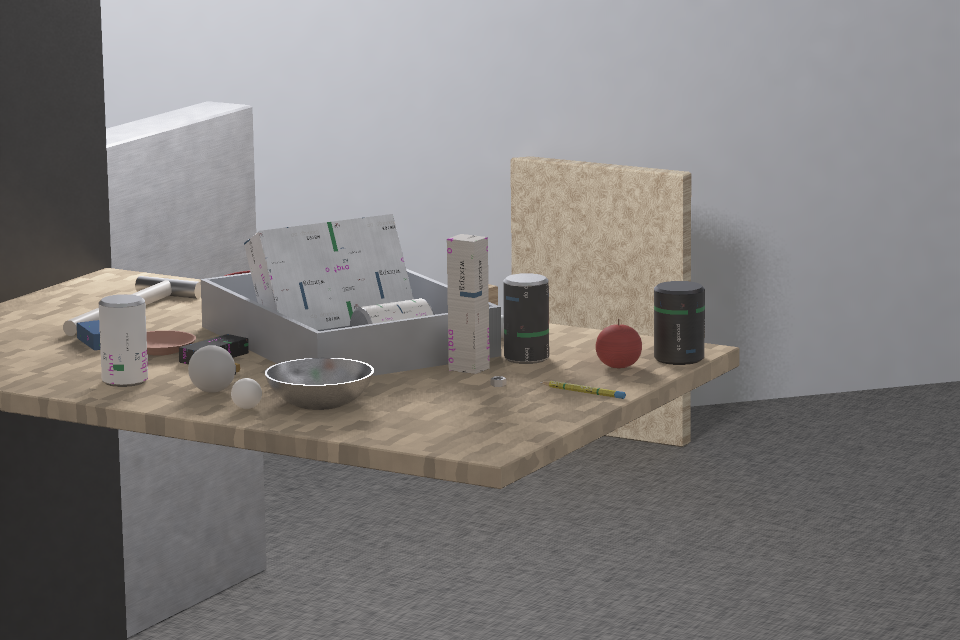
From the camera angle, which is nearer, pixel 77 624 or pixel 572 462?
pixel 77 624

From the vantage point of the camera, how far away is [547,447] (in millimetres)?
4255

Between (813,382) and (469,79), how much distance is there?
1.171m

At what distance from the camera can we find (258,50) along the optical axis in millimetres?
7168

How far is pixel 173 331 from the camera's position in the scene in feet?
15.764

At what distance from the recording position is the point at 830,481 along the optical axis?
23.167 feet

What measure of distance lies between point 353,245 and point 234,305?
20.0 cm

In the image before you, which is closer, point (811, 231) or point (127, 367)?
point (127, 367)

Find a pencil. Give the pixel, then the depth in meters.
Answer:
[585, 389], 4.497 meters

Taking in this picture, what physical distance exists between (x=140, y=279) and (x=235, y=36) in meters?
2.103

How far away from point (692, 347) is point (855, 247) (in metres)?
3.136

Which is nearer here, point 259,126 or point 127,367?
point 127,367

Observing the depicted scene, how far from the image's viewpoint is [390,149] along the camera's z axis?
23.988 ft

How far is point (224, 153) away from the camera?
6211mm

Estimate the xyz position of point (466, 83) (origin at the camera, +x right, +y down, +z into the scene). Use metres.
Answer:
(-0.031, -0.541, 7.329)

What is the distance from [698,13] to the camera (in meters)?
7.457

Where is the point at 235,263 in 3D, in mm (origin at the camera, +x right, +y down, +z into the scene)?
(-480, -111, 6286)

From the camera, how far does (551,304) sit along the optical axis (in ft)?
24.376

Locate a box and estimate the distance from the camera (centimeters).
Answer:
(328, 269), 478.1 centimeters
